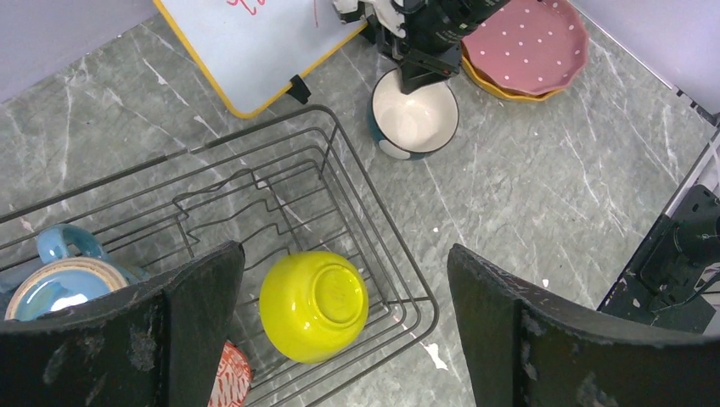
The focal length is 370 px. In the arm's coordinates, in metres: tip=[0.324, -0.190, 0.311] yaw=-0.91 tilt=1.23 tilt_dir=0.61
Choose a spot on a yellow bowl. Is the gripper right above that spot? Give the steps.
Yellow bowl: at (313, 292)
Spot straight below the gripper: (322, 296)
Error right in the image ≈ -0.008 m
Error up in the image ≈ 0.003 m
Image right, in the arm's axes = (cos(yaw), sin(yaw)) = (cos(-0.91), sin(-0.91)) = (0.614, -0.790)
Image up, in the arm's axes = (-sin(yaw), cos(yaw)) = (0.790, 0.614)
Move = error right × image right + error up × image up = -0.008 × (0.614, -0.790) + 0.003 × (0.790, 0.614) = (-0.003, 0.008) m
Target = tip + move = (0.324, -0.190) + (-0.003, 0.008) = (0.321, -0.182) m
Length of the move = √((-0.003)² + 0.008²) = 0.009 m
Lined up (within 0.02 m)? 0.009 < 0.02, so yes
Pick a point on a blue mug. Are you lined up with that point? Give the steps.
Blue mug: at (73, 280)
Spot straight below the gripper: (322, 296)
Error right in the image ≈ -0.188 m
Error up in the image ≈ 0.002 m
Image right, in the arm's axes = (cos(yaw), sin(yaw)) = (cos(-0.91), sin(-0.91)) = (0.614, -0.790)
Image up, in the arm's axes = (-sin(yaw), cos(yaw)) = (0.790, 0.614)
Move = error right × image right + error up × image up = -0.188 × (0.614, -0.790) + 0.002 × (0.790, 0.614) = (-0.114, 0.150) m
Target = tip + move = (0.324, -0.190) + (-0.114, 0.150) = (0.210, -0.040) m
Length of the move = √((-0.114)² + 0.150²) = 0.188 m
Lined up (within 0.02 m)? 0.188 ≥ 0.02, so no
